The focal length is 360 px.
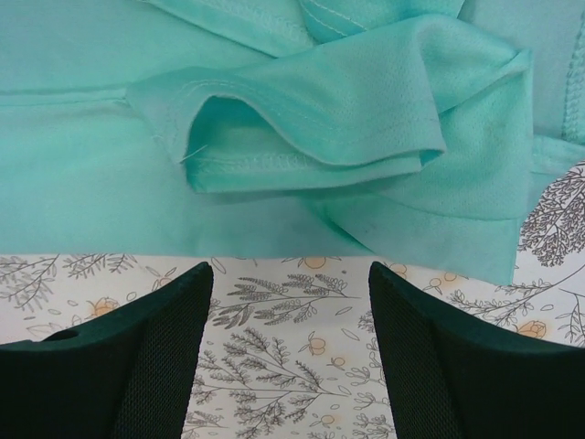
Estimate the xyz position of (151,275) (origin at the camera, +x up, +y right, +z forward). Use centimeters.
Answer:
(-3.1, -8.3, 21.1)

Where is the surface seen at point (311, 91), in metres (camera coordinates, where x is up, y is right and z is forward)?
(0.054, 0.007, 0.146)

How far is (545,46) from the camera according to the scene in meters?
0.132

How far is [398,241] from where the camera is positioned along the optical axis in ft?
0.568

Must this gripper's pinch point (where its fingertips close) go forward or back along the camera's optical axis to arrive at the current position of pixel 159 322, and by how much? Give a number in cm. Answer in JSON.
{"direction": "back", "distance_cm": 5.8}

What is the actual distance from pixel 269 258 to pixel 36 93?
0.456ft

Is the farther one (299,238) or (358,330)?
(358,330)

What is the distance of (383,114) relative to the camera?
12.6 cm

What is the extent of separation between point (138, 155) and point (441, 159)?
14.4 cm

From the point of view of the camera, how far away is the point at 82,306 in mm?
223

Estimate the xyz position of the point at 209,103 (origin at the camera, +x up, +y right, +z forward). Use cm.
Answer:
(4.3, -3.0, 12.7)

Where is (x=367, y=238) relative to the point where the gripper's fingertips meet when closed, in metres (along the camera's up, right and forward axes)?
(0.012, 0.038, 0.026)

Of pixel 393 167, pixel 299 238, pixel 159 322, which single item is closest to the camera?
pixel 159 322

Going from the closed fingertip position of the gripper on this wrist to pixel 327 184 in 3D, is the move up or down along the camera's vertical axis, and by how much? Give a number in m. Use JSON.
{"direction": "up", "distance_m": 0.034}

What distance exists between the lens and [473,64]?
0.125 m

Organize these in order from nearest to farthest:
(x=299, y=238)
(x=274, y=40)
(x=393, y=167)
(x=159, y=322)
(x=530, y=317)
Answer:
(x=159, y=322) < (x=393, y=167) < (x=274, y=40) < (x=299, y=238) < (x=530, y=317)

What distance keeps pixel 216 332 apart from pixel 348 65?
0.172m

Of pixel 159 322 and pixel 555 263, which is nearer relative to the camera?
pixel 159 322

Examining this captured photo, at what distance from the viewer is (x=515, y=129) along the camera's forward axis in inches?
5.28

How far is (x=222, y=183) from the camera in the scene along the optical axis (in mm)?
146

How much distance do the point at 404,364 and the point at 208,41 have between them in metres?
0.151

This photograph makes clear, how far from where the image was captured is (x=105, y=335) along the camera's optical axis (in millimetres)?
75

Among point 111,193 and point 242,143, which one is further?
point 111,193

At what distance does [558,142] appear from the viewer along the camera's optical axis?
0.479ft

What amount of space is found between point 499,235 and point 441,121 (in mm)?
57

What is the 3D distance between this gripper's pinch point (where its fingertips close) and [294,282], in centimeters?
6.1

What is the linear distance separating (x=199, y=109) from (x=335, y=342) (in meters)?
0.165
